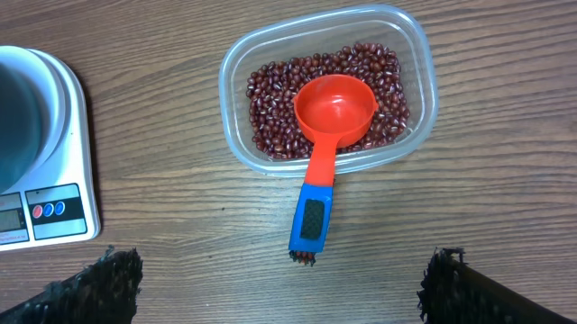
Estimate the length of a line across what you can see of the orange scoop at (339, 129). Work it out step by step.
Physical size ≈ 5.0 cm
Edge pixels: (304, 134), (369, 125)
Size in the image = √((369 − 304)² + (134 − 125)²) = 66 px
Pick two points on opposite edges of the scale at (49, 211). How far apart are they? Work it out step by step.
Physical size ≈ 20.8 cm
Edge pixels: (50, 55), (50, 244)
Size in the image = 244 − 55 = 189 px
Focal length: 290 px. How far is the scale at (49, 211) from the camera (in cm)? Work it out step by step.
Depth = focal length × physical size / size in the image = 290 × 20.8 / 189 = 31.9 cm
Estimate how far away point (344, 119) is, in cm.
25.1
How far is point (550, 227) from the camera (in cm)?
25.0
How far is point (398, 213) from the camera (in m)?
0.27
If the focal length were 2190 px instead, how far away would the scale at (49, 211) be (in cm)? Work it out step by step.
Depth = focal length × physical size / size in the image = 2190 × 20.8 / 189 = 241.0 cm
